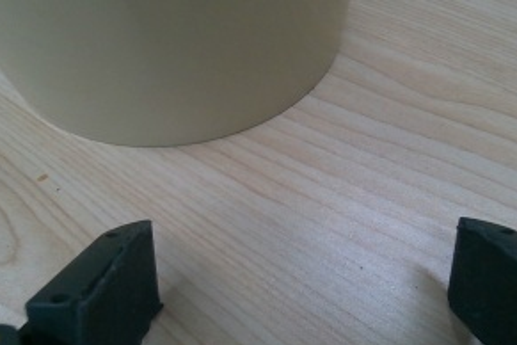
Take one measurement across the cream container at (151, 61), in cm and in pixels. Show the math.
Physical size ~ 10.6 cm
Edge pixels: (4, 73), (326, 73)
Apparent size = 326 - 4 = 322 px
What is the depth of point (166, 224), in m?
0.114
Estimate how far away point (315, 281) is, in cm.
10.5
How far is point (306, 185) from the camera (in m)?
0.120
